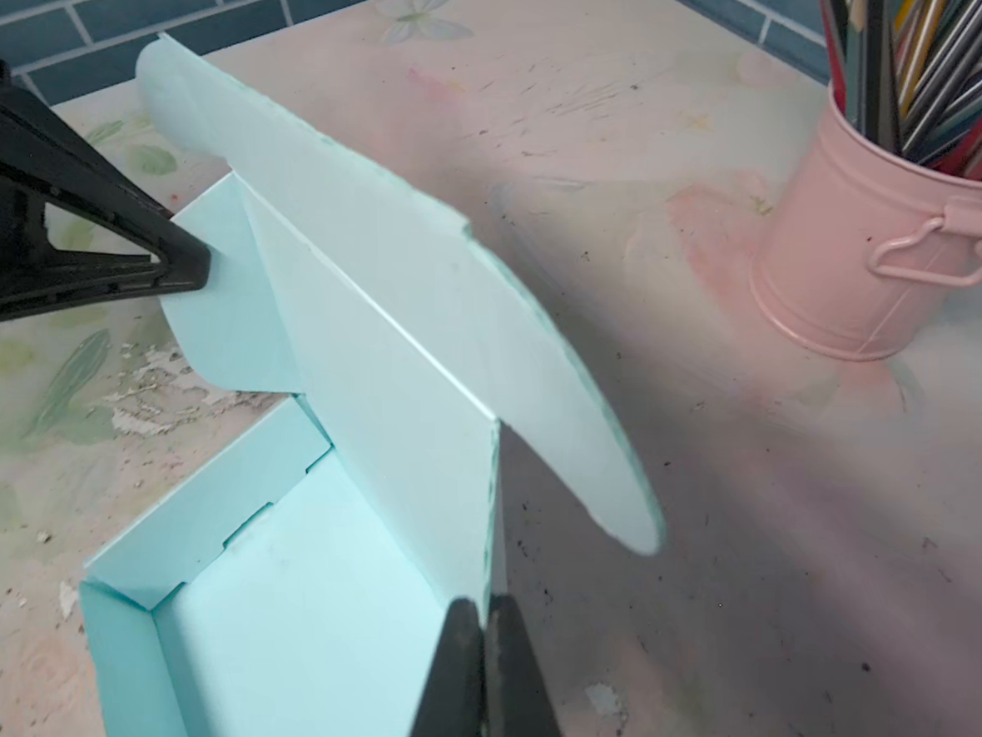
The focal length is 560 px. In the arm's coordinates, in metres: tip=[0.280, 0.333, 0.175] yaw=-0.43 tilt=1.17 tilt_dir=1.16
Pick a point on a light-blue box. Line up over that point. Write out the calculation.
Light-blue box: at (265, 603)
Going straight down, the gripper lands at: (490, 735)
Offset right in the picture ≈ -0.097 m
Offset up in the picture ≈ 0.044 m
Picture right, in the arm's axes = (cos(yaw), sin(yaw)) = (cos(-0.43), sin(-0.43)) = (0.909, -0.417)
Picture up, in the arm's axes = (-sin(yaw), cos(yaw)) = (0.417, 0.909)
Move = offset right × picture right + offset up × picture up = -0.097 × (0.909, -0.417) + 0.044 × (0.417, 0.909) = (-0.070, 0.080) m
Target = tip + move = (0.280, 0.333) + (-0.070, 0.080) = (0.210, 0.413) m
Length of the move = √((-0.070)² + 0.080²) = 0.106 m
Lined up before moving (within 0.02 m)? 0.106 ≥ 0.02, so no
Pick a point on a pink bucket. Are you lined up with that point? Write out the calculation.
Pink bucket: at (880, 231)
Going straight down, the gripper lands at: (490, 735)
Offset right in the picture ≈ 0.180 m
Offset up in the picture ≈ 0.162 m
Picture right, in the arm's axes = (cos(yaw), sin(yaw)) = (cos(-0.43), sin(-0.43)) = (0.909, -0.417)
Picture up, in the arm's axes = (-sin(yaw), cos(yaw)) = (0.417, 0.909)
Move = offset right × picture right + offset up × picture up = 0.180 × (0.909, -0.417) + 0.162 × (0.417, 0.909) = (0.231, 0.072) m
Target = tip + move = (0.280, 0.333) + (0.231, 0.072) = (0.511, 0.405) m
Length of the move = √(0.231² + 0.072²) = 0.242 m
Lined up (within 0.02 m)? 0.242 ≥ 0.02, so no
